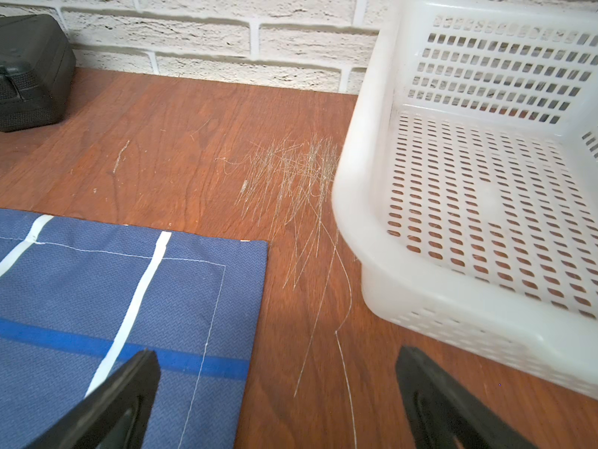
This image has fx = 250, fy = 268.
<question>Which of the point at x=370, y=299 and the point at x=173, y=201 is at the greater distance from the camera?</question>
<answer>the point at x=173, y=201</answer>
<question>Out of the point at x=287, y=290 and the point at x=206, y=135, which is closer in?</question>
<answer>I'd say the point at x=287, y=290.</answer>
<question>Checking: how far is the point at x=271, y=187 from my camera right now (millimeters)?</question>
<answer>Close to 239 mm.</answer>
